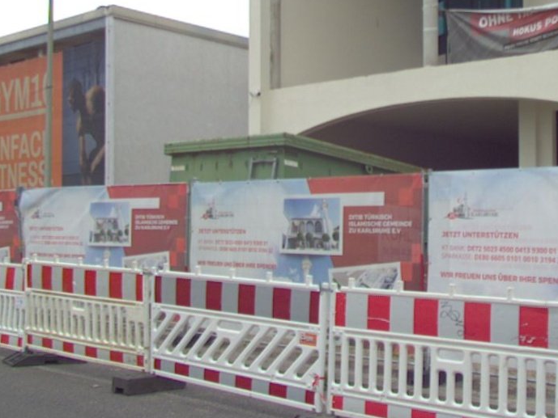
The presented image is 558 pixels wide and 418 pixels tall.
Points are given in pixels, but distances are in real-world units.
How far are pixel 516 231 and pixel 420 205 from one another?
1034mm

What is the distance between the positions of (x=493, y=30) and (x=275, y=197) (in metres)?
8.03

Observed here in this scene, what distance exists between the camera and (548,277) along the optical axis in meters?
6.78

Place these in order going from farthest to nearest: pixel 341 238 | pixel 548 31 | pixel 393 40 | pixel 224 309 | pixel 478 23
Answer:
pixel 393 40
pixel 478 23
pixel 548 31
pixel 341 238
pixel 224 309

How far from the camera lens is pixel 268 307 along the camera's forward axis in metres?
6.52

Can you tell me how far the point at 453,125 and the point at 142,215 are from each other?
13.4 m

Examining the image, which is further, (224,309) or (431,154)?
(431,154)

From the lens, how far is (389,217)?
7.97 meters

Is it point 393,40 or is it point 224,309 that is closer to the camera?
point 224,309

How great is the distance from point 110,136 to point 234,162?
445 inches

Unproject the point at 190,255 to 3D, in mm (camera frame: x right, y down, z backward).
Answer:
(-1063, 560, -10005)

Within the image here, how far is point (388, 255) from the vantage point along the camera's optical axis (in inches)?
313

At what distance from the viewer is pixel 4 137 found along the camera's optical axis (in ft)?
88.4

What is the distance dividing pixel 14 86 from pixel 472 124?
48.3ft

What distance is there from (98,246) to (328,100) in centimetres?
800

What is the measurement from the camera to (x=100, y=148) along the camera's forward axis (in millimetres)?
23623

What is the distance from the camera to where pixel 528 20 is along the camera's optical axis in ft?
48.7

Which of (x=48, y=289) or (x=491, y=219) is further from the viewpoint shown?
(x=48, y=289)

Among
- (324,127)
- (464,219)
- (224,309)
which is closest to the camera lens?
(224,309)

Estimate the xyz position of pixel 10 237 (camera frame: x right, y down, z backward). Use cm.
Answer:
(-398, 41, -1233)

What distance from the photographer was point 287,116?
1851 centimetres

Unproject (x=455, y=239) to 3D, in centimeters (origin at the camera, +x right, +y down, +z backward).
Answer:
(166, 28, -747)

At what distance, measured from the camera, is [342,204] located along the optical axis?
8.38 metres
